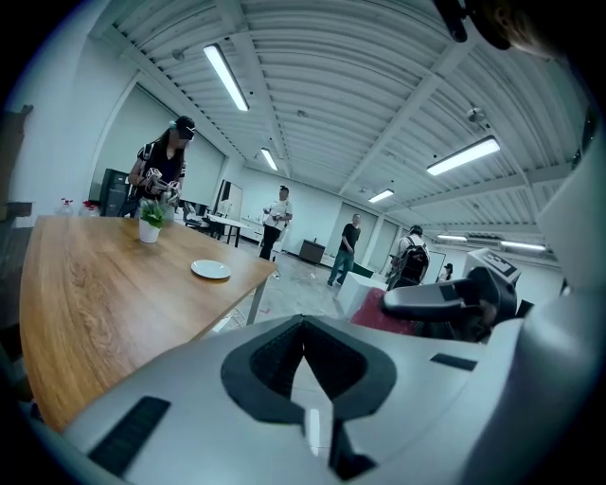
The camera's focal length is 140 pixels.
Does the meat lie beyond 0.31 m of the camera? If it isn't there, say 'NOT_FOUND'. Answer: NOT_FOUND
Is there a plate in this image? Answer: yes
